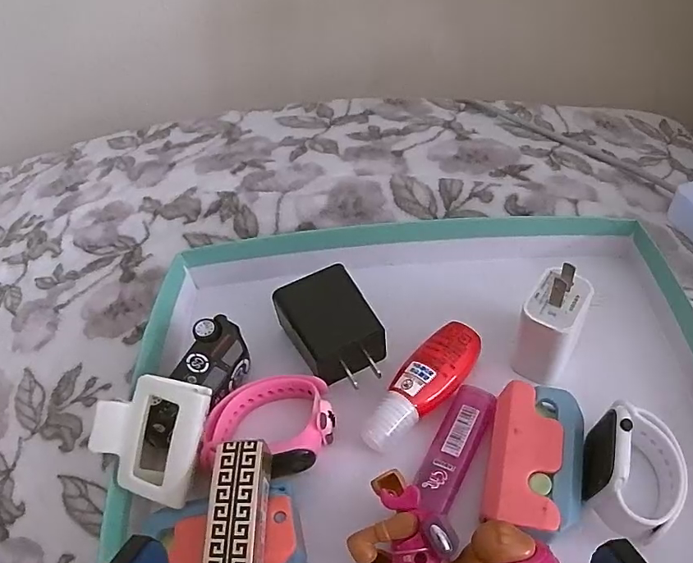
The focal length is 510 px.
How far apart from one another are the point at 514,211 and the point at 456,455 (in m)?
0.198

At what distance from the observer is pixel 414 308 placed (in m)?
0.279

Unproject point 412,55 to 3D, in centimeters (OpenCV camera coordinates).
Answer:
(6.6, -24.9, 50.8)

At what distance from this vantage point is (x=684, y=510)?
0.173 m

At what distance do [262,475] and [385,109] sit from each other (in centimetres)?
39.0

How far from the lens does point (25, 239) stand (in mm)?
412

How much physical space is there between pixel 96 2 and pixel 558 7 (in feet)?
1.646

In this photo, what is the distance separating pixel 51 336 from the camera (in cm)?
31.0

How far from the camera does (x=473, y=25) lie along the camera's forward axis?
0.479 m

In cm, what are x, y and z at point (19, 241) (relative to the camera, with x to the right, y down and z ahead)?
(-31.2, -5.5, 41.4)

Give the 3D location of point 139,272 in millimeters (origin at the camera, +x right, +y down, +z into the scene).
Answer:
(-146, -12, 338)

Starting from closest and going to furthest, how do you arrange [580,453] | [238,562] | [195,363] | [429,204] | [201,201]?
[238,562]
[580,453]
[195,363]
[429,204]
[201,201]

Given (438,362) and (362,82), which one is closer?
(438,362)

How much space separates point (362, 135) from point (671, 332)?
0.303m

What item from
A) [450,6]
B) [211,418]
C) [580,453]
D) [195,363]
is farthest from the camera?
[450,6]

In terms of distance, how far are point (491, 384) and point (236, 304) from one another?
0.508ft

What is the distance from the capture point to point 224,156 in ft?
1.458

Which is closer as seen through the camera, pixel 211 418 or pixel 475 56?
pixel 211 418

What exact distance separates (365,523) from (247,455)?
0.191 feet

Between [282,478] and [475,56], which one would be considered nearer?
[282,478]

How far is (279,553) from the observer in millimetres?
169

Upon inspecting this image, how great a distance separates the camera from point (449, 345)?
9.17 inches

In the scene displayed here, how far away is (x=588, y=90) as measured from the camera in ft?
1.638
